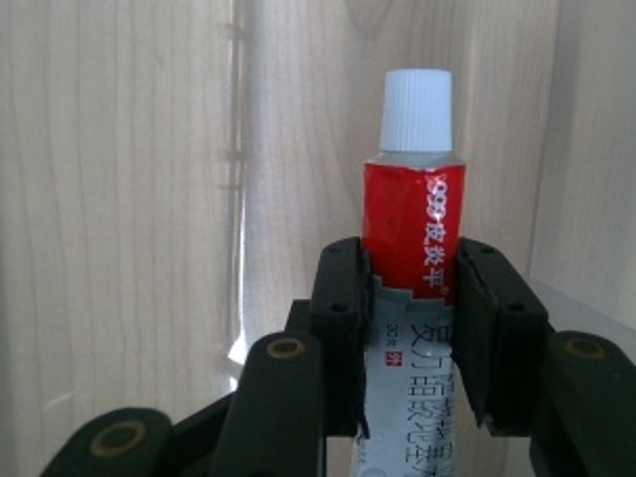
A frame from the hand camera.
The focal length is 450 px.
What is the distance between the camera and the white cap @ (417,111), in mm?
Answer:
91
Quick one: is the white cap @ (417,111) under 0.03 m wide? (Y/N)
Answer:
Y
